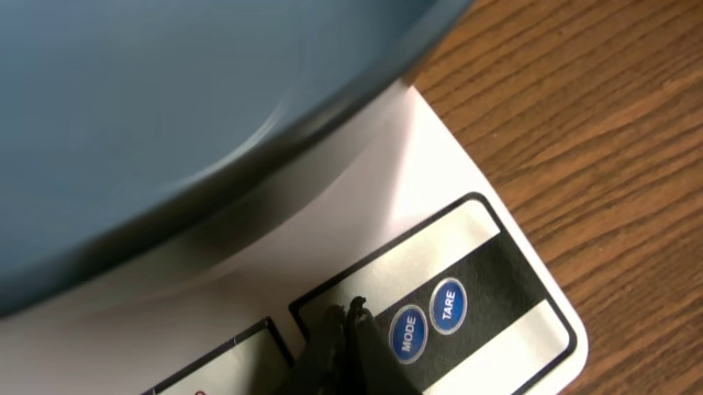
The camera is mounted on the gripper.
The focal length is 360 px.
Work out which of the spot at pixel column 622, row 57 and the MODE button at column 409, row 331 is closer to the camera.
The MODE button at column 409, row 331.
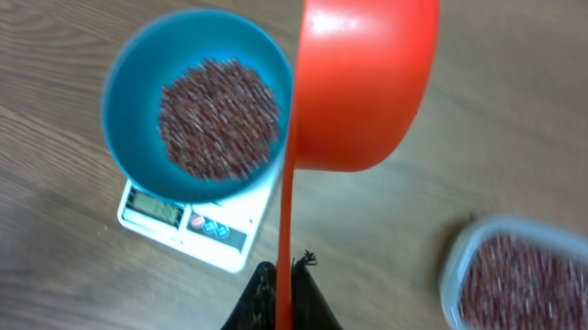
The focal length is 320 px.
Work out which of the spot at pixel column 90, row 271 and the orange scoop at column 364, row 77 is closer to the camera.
The orange scoop at column 364, row 77.
